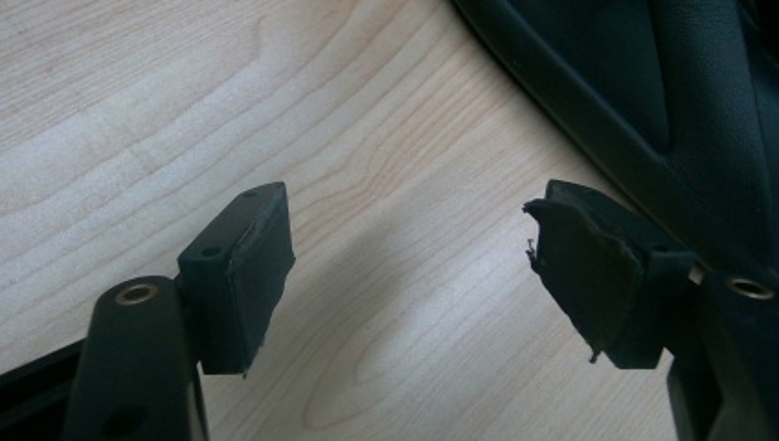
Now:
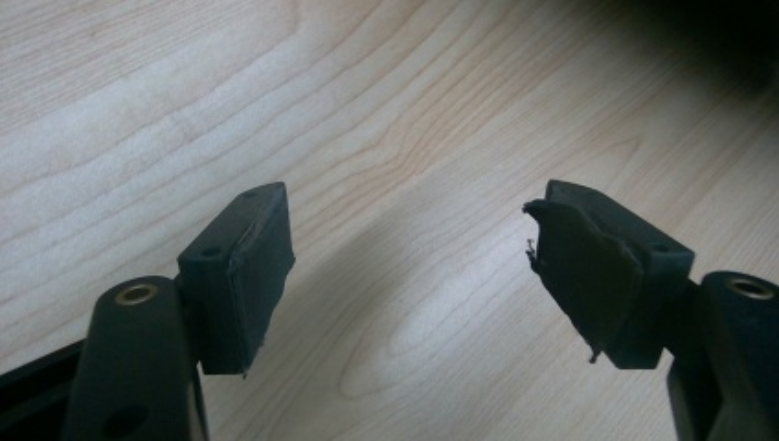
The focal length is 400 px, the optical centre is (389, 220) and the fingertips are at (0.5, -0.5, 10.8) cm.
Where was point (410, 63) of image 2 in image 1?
[375, 84]
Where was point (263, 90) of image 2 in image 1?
[224, 119]
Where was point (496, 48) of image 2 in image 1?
[465, 65]
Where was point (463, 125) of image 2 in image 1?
[432, 145]
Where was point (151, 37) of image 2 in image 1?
[109, 70]
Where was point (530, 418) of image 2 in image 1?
out of view
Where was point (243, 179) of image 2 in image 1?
[204, 209]
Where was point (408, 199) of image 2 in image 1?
[375, 223]
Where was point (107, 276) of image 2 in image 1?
[66, 314]
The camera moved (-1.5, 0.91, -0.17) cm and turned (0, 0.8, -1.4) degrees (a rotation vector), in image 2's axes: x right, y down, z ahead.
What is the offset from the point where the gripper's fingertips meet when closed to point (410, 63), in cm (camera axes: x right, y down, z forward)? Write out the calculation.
Match in image 1: (375, 84)
Lens distortion: small
With the camera's turn undone = (375, 84) rotated by (0, -0.8, 1.4) degrees = (373, 84)
Shift in x = 373 - 410 = -37 px
Pixels from centre = 373 - 389 = -16 px
Depth = (focal length * move right - pixels from centre * move ahead) / shift = (400 * (-1.5) - (-16) * (-0.17)) / (-37) = (-600 - 2.72) / (-37) = -602.72 / (-37) = 16.3 cm
Right of the camera = (x - centre x) * depth / focal length = (410 - 389) * 16.3 / 400 = 0.9 cm
Down from the camera = (y - centre y) * depth / focal length = (63 - 220) * 16.3 / 400 = -6.4 cm
Offset = (right, down, depth) - fingertips = (0.9, -6.4, 16.3) - (0.5, -0.5, 10.8) = (0.4, -5.9, 5.5) cm
Between the fingers? no
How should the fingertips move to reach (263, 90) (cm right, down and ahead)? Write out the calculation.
Match in image 1: (224, 119)
Lens distortion: small
With the camera's turn undone = (224, 119) rotated by (0, -0.8, 1.4) degrees = (220, 114)
Shift in x = 220 - 263 = -43 px
Pixels from centre = 220 - 389 = -169 px
Depth = (focal length * move right - pixels from centre * move ahead) / shift = (400 * (-1.5) - (-169) * (-0.17)) / (-43) = (-600 - 28.73) / (-43) = -628.73 / (-43) = 14.6 cm
Right of the camera = (x - centre x) * depth / focal length = (263 - 389) * 14.6 / 400 = -4.6 cm
Down from the camera = (y - centre y) * depth / focal length = (90 - 220) * 14.6 / 400 = -4.7 cm
Offset = (right, down, depth) - fingertips = (-4.6, -4.7, 14.6) - (0.5, -0.5, 10.8) = (-5.1, -4.2, 3.8) cm
Between the fingers? no
